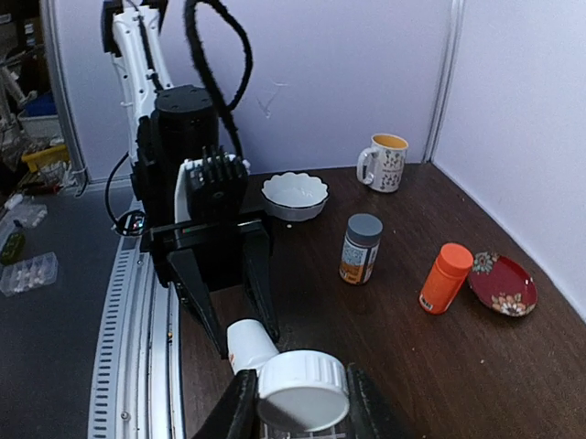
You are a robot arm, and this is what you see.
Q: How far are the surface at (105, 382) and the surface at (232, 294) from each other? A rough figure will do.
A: 234 mm
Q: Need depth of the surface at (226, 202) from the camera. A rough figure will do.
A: 185 mm
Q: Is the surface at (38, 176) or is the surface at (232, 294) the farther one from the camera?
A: the surface at (38, 176)
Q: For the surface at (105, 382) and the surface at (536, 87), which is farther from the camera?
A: the surface at (536, 87)
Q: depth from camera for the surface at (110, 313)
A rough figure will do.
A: 405 mm
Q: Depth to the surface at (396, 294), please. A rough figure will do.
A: 476 mm
